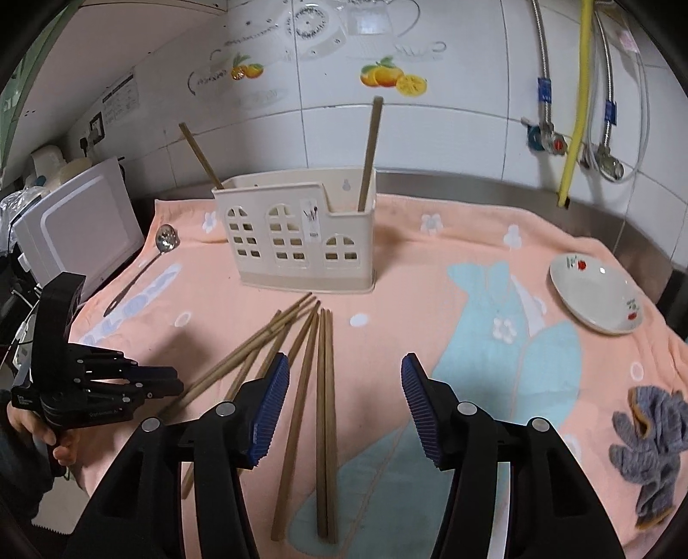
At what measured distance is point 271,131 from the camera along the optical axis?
0.38 metres

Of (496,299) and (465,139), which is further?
(465,139)

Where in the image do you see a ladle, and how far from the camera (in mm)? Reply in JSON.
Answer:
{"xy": [166, 239], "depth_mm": 473}

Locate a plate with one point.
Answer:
[596, 297]

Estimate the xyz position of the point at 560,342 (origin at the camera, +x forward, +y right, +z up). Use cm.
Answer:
(23.3, 26.0, -6.0)

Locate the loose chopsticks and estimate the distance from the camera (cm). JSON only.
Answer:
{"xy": [306, 367], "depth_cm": 24.4}

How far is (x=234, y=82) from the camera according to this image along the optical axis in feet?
1.06

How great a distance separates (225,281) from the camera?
37.1 centimetres

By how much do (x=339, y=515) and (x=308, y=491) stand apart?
3.1 centimetres

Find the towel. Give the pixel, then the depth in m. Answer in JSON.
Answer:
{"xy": [430, 275], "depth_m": 0.350}

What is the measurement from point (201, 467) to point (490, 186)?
17.71 inches

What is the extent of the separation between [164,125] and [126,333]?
435 millimetres

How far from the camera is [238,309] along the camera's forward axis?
32.0 cm

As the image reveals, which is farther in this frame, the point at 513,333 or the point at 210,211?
the point at 210,211

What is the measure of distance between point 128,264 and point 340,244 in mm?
529

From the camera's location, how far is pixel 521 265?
1.162 ft

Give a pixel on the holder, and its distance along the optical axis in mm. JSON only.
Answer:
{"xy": [297, 237], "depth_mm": 291}

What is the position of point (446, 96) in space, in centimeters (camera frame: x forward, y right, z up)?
(29.1, 15.3, 29.2)

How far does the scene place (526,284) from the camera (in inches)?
12.64

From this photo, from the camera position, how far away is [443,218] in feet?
1.27

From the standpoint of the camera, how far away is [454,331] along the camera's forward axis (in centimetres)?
27.2

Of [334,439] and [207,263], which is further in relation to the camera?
[207,263]

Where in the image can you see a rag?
(649, 439)
